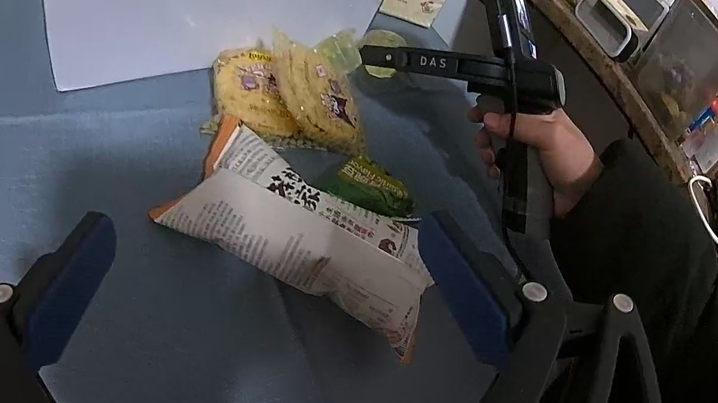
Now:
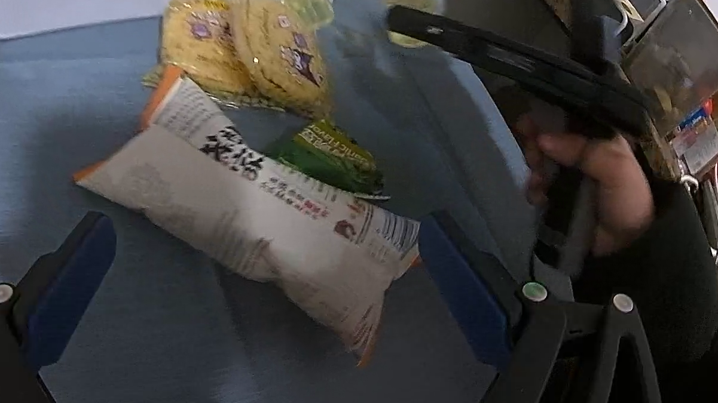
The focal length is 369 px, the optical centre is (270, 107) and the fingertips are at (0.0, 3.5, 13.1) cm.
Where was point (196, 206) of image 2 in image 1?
[267, 235]
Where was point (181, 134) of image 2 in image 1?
[248, 176]
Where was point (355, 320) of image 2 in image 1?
[398, 321]
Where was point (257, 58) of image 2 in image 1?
[303, 106]
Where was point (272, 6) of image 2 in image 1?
[309, 57]
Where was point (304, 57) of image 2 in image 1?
[340, 101]
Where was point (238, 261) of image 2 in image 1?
[300, 279]
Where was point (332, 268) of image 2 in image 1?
[377, 278]
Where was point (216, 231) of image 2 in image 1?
[283, 254]
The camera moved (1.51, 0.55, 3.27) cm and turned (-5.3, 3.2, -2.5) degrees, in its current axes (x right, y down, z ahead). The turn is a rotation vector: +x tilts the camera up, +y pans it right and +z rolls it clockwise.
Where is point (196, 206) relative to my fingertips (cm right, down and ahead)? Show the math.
Match in image 1: (267, 235)
Lens distortion: small
Without the rotation = (267, 235) rotated by (5.3, -3.2, 2.5) degrees = (242, 197)
Parallax in x = 242 - 196 = 46 px
Pixels from centre = 242 - 270 = -28 px
Depth = (focal length * move right - pixels from centre * move ahead) / parallax = (369 * 1.51 - (-28) * 3.27) / 46 = (557.19 - (-91.56)) / 46 = 648.75 / 46 = 14.1 cm
Right of the camera ≈ -2.9 cm
Down from the camera ≈ 4.0 cm
From the fingertips = (right, down, depth) - fingertips = (-2.9, 4.0, 14.1) - (0.0, 3.5, 13.1) = (-2.9, 0.5, 1.0) cm
Between the fingers? maybe
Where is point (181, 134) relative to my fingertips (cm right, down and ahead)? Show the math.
Match in image 1: (248, 176)
Lens distortion: small
Without the rotation = (248, 176) rotated by (5.3, -3.2, 2.5) degrees = (225, 140)
Parallax in x = 225 - 181 = 44 px
Pixels from centre = 225 - 270 = -45 px
Depth = (focal length * move right - pixels from centre * move ahead) / parallax = (369 * 1.51 - (-45) * 3.27) / 44 = (557.19 - (-147.15)) / 44 = 704.34 / 44 = 16.0 cm
Right of the camera = (x - centre x) * depth / focal length = (181 - 270) * 16.0 / 369 = -3.9 cm
Down from the camera = (y - centre y) * depth / focal length = (134 - 107) * 16.0 / 369 = 1.2 cm
From the fingertips = (right, down, depth) - fingertips = (-3.9, 1.2, 16.0) - (0.0, 3.5, 13.1) = (-3.9, -2.3, 2.9) cm
Between the fingers? no
